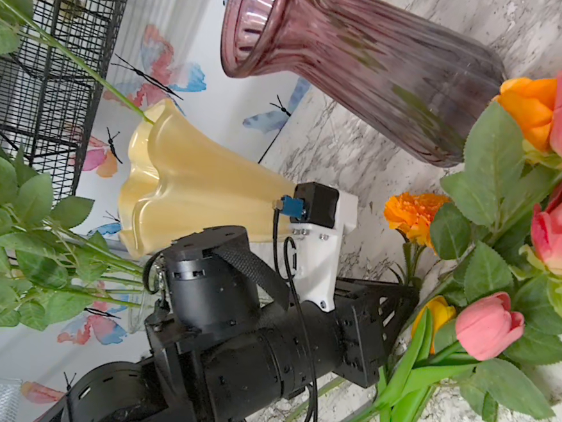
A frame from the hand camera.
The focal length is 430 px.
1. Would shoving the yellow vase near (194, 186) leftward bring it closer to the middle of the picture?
no
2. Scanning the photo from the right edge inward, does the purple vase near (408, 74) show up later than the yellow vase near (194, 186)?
no
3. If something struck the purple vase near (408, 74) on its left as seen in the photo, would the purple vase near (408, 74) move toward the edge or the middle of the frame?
the edge
